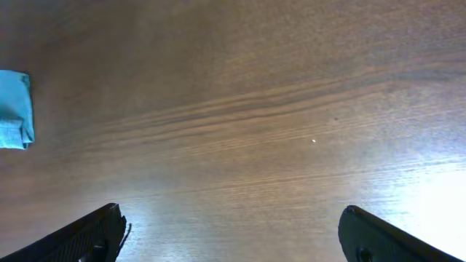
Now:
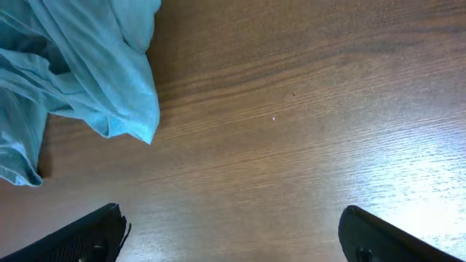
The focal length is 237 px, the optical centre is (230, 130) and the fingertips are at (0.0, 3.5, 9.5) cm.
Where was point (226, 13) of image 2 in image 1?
[273, 38]
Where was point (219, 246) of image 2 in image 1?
[250, 261]
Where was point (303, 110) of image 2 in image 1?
[346, 135]
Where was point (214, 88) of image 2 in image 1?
[257, 107]
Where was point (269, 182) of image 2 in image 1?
[305, 203]
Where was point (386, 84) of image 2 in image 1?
[438, 113]
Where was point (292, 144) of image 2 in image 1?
[332, 167]
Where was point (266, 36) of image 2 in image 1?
[312, 60]
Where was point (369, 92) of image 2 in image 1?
[418, 120]
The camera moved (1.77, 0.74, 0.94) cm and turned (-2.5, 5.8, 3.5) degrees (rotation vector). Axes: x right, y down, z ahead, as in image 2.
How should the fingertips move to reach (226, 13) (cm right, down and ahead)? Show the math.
In image 1: (273, 38)
Lens distortion: small
With the camera's turn undone = (273, 38) rotated by (2.5, -5.8, -3.5) degrees = (243, 25)
Shift in x = 243 - 226 = 17 px
Pixels from centre = 243 - 230 = 13 px
Depth = (focal length · move right - pixels from centre · move ahead) / shift = (237 · 1.77 - 13 · 0.94) / 17 = (419.49 - 12.22) / 17 = 407.27 / 17 = 24.0 cm
Right of the camera = (x - centre x) · depth / focal length = (226 - 230) · 24.0 / 237 = -0.4 cm
Down from the camera = (y - centre y) · depth / focal length = (13 - 130) · 24.0 / 237 = -11.8 cm
Offset = (right, down, depth) - fingertips = (-0.4, -11.8, 24.0) - (0.0, 3.5, 9.5) = (-0.4, -15.3, 14.5) cm
Between the fingers? no
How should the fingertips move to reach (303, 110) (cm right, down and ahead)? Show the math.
In image 1: (346, 135)
Lens distortion: small
With the camera's turn undone = (346, 135) rotated by (2.5, -5.8, -3.5) degrees = (317, 119)
Shift in x = 317 - 303 = 14 px
Pixels from centre = 317 - 230 = 87 px
Depth = (focal length · move right - pixels from centre · move ahead) / shift = (237 · 1.77 - 87 · 0.94) / 14 = (419.49 - 81.78) / 14 = 337.71 / 14 = 24.1 cm
Right of the camera = (x - centre x) · depth / focal length = (303 - 230) · 24.1 / 237 = 7.4 cm
Down from the camera = (y - centre y) · depth / focal length = (110 - 130) · 24.1 / 237 = -2.0 cm
Offset = (right, down, depth) - fingertips = (7.4, -2.0, 24.1) - (0.0, 3.5, 9.5) = (7.4, -5.5, 14.6) cm
Between the fingers? no
